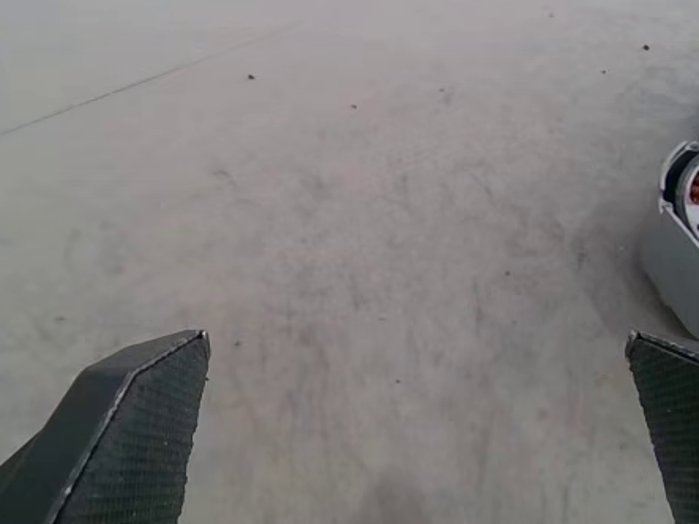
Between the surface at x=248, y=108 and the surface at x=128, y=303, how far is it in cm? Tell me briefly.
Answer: Around 11.2 cm.
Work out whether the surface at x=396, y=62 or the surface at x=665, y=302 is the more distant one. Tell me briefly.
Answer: That would be the surface at x=396, y=62.
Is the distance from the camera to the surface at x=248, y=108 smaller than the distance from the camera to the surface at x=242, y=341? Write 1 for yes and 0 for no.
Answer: 0
